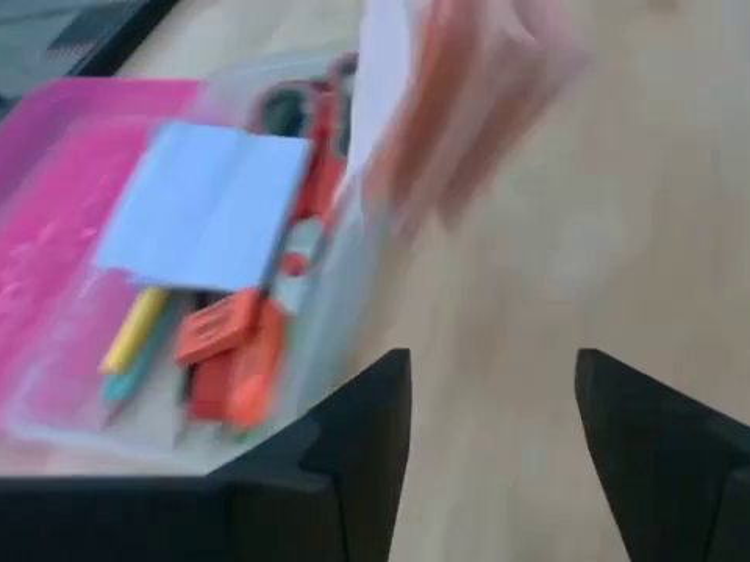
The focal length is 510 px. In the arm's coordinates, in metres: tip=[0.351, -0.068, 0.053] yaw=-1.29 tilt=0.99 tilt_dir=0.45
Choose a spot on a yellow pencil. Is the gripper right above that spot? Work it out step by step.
Yellow pencil: at (136, 330)
Going straight down, the gripper lands at: (534, 458)
Gap right in the picture ≈ -0.166 m
Gap up in the picture ≈ 0.063 m
Picture right, in the arm's axes = (cos(yaw), sin(yaw)) = (cos(-1.29), sin(-1.29)) = (0.277, -0.961)
Picture up, in the arm's axes = (-sin(yaw), cos(yaw)) = (0.961, 0.277)
Move = gap right × picture right + gap up × picture up = -0.166 × (0.277, -0.961) + 0.063 × (0.961, 0.277) = (0.015, 0.177) m
New position = tip + move = (0.351, -0.068) + (0.015, 0.177) = (0.366, 0.109) m
Length of the move = √(0.015² + 0.177²) = 0.178 m
Lined up (within 0.02 m)? 0.178 ≥ 0.02, so no
